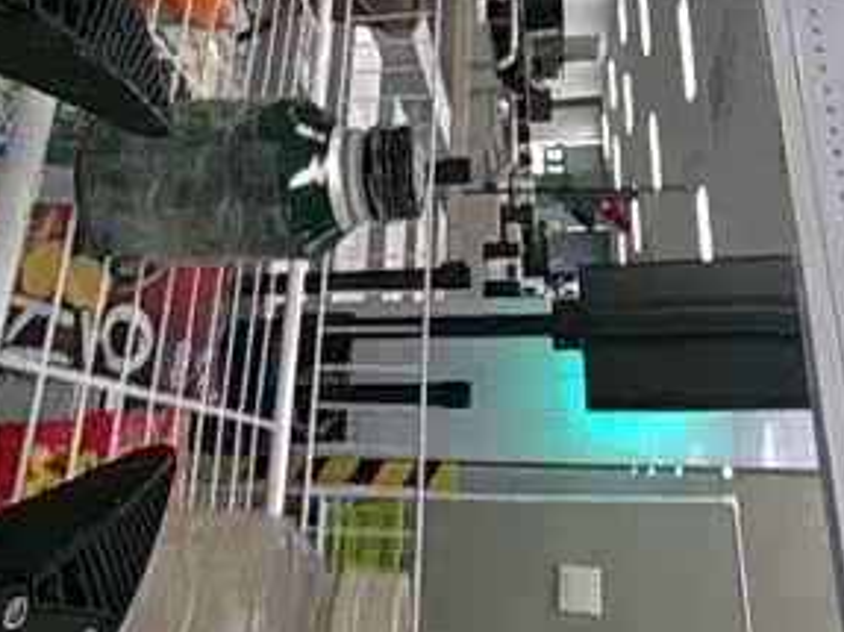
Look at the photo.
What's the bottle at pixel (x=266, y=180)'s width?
roughly 57mm

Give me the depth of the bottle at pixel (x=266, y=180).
Roughly 229mm from the viewpoint.

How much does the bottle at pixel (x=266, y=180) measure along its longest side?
I'd guess 133mm.

